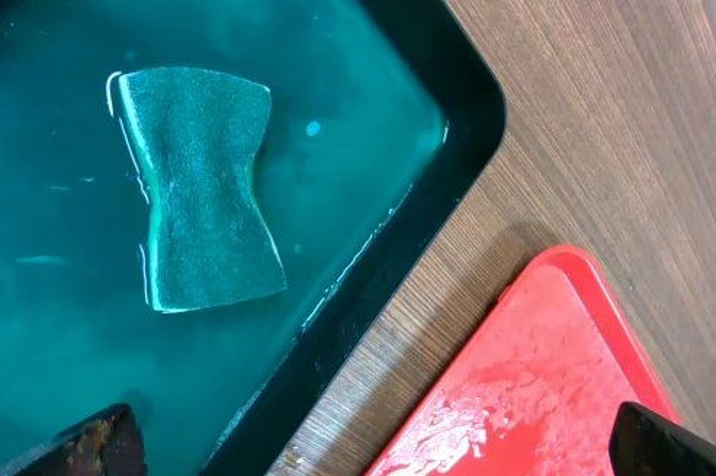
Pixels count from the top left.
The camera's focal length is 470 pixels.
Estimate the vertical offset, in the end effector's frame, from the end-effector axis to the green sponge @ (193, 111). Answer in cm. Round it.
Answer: 5 centimeters up
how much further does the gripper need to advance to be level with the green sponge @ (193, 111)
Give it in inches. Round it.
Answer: roughly 4 inches
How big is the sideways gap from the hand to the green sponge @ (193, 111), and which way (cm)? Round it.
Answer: 7 centimeters left
